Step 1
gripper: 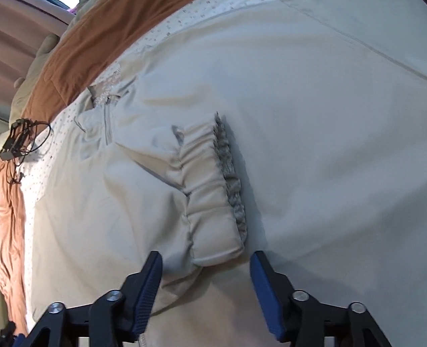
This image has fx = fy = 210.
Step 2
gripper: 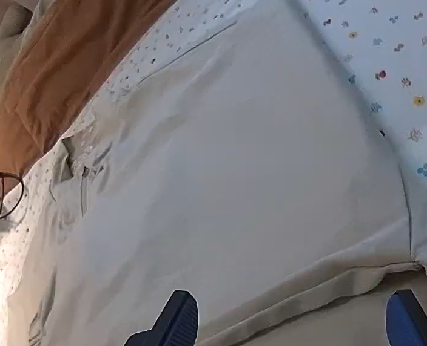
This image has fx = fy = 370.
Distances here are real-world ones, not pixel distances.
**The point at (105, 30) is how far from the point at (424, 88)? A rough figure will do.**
Looks like 62 centimeters.

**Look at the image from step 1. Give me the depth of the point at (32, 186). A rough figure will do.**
The depth is 47 centimeters.

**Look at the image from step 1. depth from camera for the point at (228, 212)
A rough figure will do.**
About 12 centimeters from the camera.

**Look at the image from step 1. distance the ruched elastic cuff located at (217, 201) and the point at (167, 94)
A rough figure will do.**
About 17 centimeters.

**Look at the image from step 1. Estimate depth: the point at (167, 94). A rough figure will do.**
24 centimeters, roughly.

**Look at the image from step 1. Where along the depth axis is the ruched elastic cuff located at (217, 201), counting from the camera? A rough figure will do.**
Somewhere near 12 centimeters.

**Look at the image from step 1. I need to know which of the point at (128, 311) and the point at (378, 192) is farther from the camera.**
The point at (378, 192) sits farther back.

